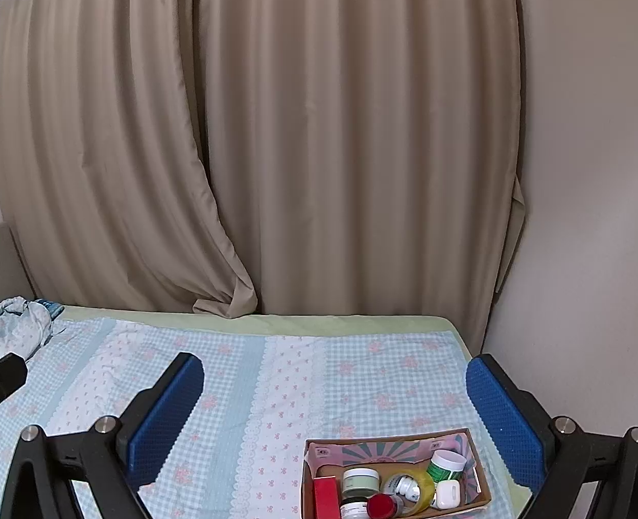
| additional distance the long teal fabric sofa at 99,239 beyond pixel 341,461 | Not in this picture |
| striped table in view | No |
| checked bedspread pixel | 240,379 |
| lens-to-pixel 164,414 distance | 7.9 cm |
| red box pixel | 326,496 |
